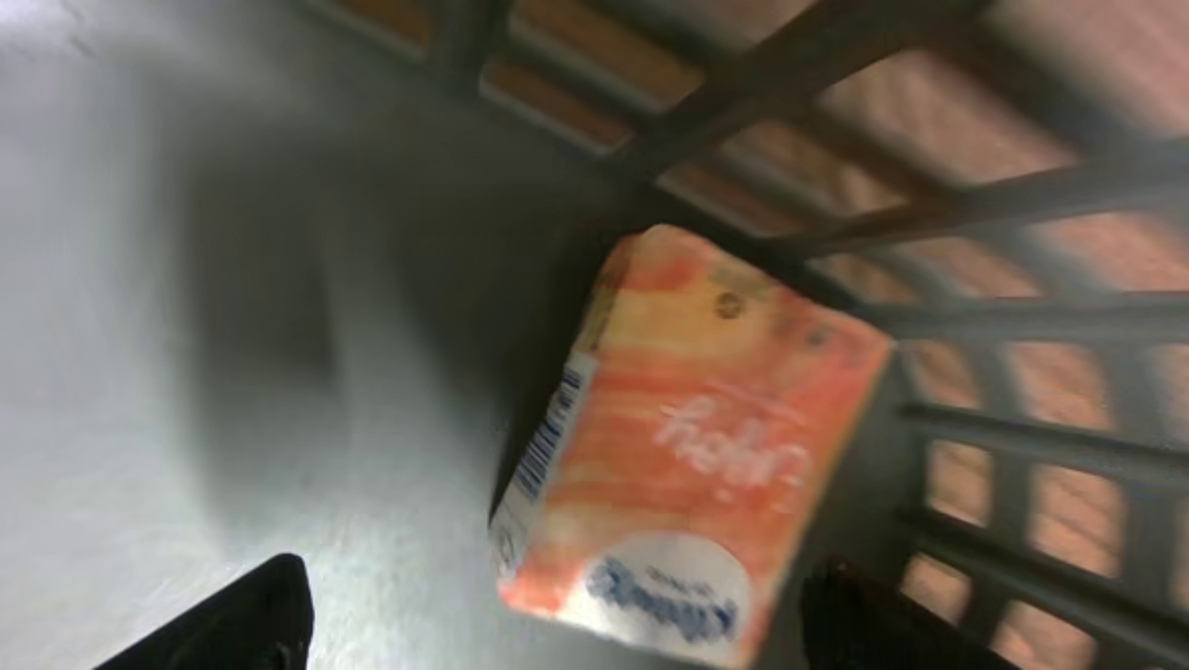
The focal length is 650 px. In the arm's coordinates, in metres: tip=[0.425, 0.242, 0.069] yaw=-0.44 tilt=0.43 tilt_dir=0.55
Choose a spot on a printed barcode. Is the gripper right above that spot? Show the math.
Printed barcode: at (536, 460)
Spot straight below the gripper: (520, 546)
Gap right in the image ≈ 0.003 m
Gap up in the image ≈ 0.014 m
Image right, in the arm's axes = (cos(yaw), sin(yaw)) = (cos(-0.44), sin(-0.44)) = (0.905, -0.426)
Image up, in the arm's axes = (-sin(yaw), cos(yaw)) = (0.426, 0.905)
Move = gap right × image right + gap up × image up = 0.003 × (0.905, -0.426) + 0.014 × (0.426, 0.905) = (0.009, 0.011) m
New position = tip + move = (0.425, 0.242) + (0.009, 0.011) = (0.434, 0.253) m
Distance to move = √(0.009² + 0.011²) = 0.014 m
Lined up (within 0.02 m)? 0.014 < 0.02, so yes
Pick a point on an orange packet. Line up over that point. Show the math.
Orange packet: at (718, 380)
Spot straight below the gripper: (520, 546)
Gap right in the image ≈ 0.032 m
Gap up in the image ≈ 0.030 m
Image right, in the arm's axes = (cos(yaw), sin(yaw)) = (cos(-0.44), sin(-0.44)) = (0.905, -0.426)
Image up, in the arm's axes = (-sin(yaw), cos(yaw)) = (0.426, 0.905)
Move = gap right × image right + gap up × image up = 0.032 × (0.905, -0.426) + 0.030 × (0.426, 0.905) = (0.042, 0.014) m
New position = tip + move = (0.425, 0.242) + (0.042, 0.014) = (0.467, 0.256) m
Distance to move = √(0.042² + 0.014²) = 0.044 m
Lined up to begin with (within 0.02 m)? 0.044 ≥ 0.02, so no
